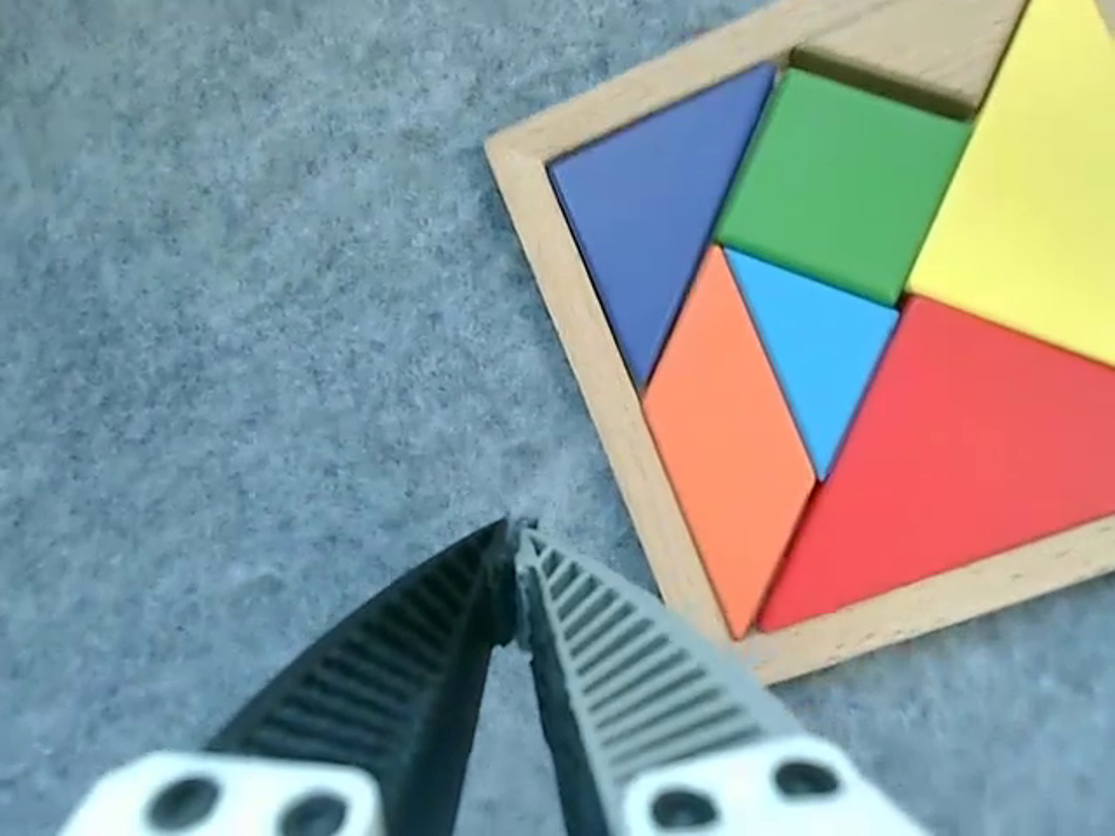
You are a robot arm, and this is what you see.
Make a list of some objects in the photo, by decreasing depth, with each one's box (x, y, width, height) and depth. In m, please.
dark blue triangle block: [551, 64, 224, 324]; 0.154 m
orange parallelogram block: [643, 247, 172, 392]; 0.147 m
wooden puzzle tray: [486, 0, 629, 683]; 0.144 m
dark blue triangle block: [726, 249, 173, 230]; 0.144 m
green square block: [716, 70, 254, 235]; 0.143 m
red triangle block: [758, 298, 357, 332]; 0.139 m
yellow block: [906, 0, 209, 366]; 0.138 m

